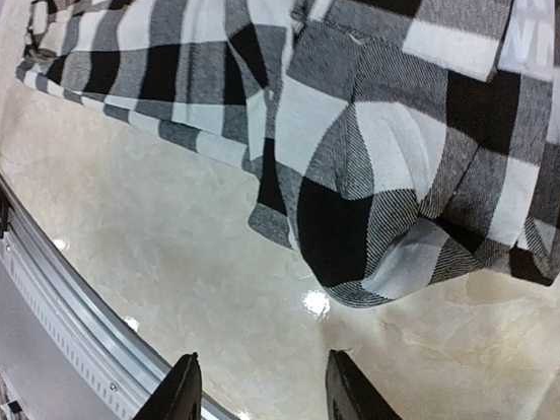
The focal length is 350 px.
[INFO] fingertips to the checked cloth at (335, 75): Right: 3.4 cm / up: 7.2 cm / forward: 9.4 cm.
